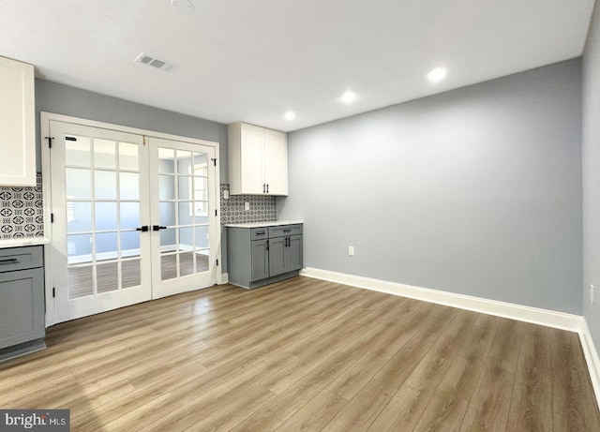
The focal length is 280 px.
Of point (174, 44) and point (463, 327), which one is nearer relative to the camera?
point (174, 44)

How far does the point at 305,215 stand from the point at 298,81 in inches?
93.3

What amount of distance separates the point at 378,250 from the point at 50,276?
12.7 feet

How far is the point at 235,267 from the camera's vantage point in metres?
4.43

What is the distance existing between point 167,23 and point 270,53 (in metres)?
0.82

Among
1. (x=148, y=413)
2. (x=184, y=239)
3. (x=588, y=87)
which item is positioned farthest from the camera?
(x=184, y=239)

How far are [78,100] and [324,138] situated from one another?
3.21 meters

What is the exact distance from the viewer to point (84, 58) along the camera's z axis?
2.49m

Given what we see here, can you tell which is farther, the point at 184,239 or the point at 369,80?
the point at 184,239

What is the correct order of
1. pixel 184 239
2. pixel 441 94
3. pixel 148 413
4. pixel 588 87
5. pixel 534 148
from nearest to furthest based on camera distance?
pixel 148 413
pixel 588 87
pixel 534 148
pixel 441 94
pixel 184 239

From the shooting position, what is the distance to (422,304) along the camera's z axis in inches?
135

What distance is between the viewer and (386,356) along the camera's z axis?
7.43ft

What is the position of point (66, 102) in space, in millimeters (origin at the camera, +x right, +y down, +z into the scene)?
(-2521, -1223, 3039)

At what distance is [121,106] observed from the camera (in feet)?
11.3

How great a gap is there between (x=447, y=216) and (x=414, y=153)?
0.91m

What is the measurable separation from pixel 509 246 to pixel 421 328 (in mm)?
1306

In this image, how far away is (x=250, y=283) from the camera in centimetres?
420

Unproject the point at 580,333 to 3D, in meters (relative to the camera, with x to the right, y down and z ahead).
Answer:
(2.54, 1.06, 2.55)

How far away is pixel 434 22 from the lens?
2.07 metres

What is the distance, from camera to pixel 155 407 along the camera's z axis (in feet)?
5.59

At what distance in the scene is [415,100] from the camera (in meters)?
3.61

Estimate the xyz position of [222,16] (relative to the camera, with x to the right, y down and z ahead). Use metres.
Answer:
(-0.54, -1.40, 1.97)

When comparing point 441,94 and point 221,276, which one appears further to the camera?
point 221,276
